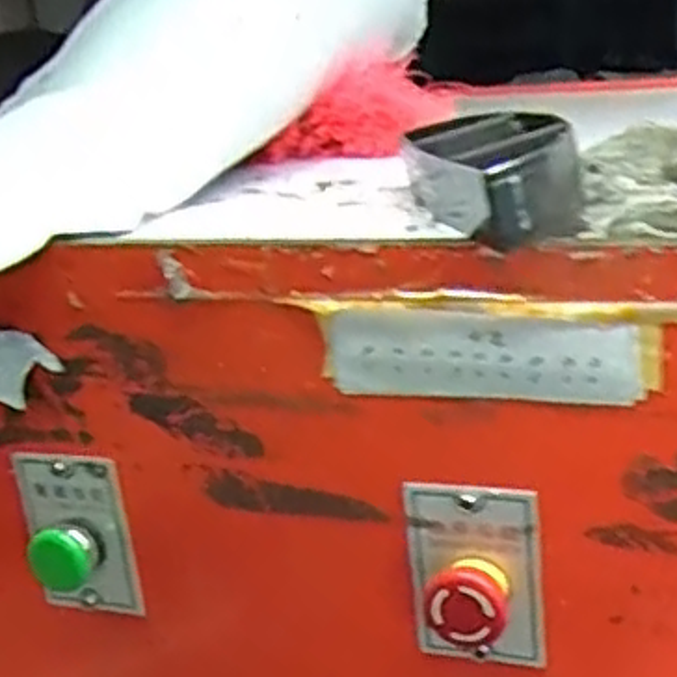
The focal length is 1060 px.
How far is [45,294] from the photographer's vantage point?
0.51 m

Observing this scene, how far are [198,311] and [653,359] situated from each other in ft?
0.66

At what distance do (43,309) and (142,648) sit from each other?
343 millimetres

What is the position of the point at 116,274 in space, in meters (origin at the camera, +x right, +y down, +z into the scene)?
(-0.099, -0.029, 0.485)

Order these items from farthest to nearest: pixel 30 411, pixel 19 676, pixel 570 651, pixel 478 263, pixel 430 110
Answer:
pixel 19 676 > pixel 430 110 > pixel 30 411 > pixel 570 651 > pixel 478 263

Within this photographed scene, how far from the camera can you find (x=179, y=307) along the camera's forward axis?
484 mm

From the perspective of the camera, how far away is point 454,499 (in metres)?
0.46

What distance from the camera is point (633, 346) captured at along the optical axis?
410 millimetres

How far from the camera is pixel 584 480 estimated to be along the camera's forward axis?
0.44 meters

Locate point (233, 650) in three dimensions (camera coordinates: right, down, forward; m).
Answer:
(-0.076, 0.226, 0.767)

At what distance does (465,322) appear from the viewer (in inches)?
16.87

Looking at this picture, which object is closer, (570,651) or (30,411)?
(570,651)

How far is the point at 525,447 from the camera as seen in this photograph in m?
0.45

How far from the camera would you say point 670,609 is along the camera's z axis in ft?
1.46

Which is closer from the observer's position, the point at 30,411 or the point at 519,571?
the point at 519,571

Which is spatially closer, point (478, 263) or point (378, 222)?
point (478, 263)

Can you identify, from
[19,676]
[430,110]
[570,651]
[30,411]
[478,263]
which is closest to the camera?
[478,263]

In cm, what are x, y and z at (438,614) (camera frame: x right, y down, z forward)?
(4.4, 12.2, 46.2)

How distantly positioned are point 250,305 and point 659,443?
0.614ft

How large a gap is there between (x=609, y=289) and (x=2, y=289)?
10.88 inches

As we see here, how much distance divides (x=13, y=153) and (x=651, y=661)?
1.202ft

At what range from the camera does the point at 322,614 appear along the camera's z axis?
69.1 cm

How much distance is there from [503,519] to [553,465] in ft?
0.12
